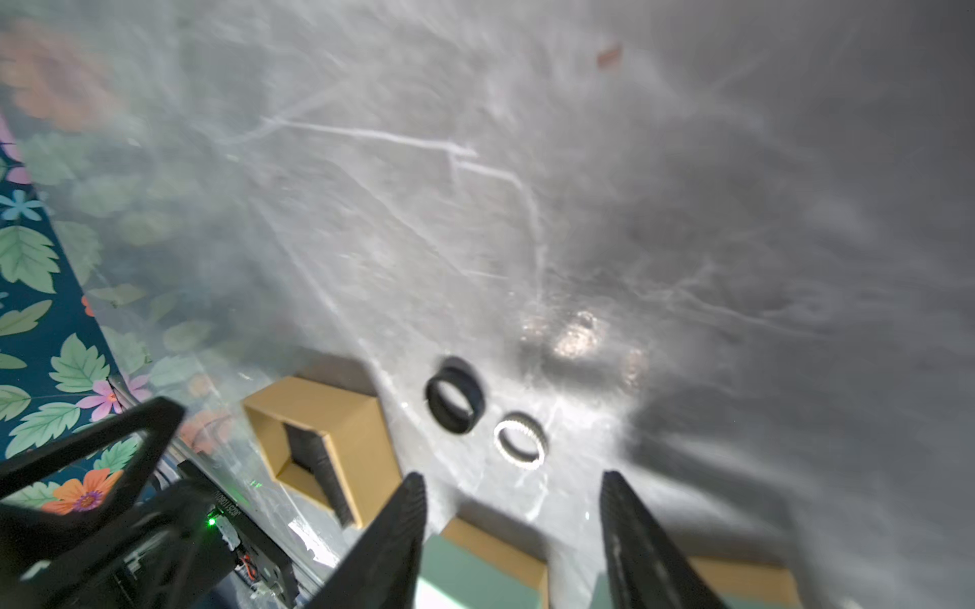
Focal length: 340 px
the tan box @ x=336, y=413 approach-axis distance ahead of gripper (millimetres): 52
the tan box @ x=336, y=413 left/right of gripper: left
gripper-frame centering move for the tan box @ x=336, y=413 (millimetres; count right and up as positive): -74, -23
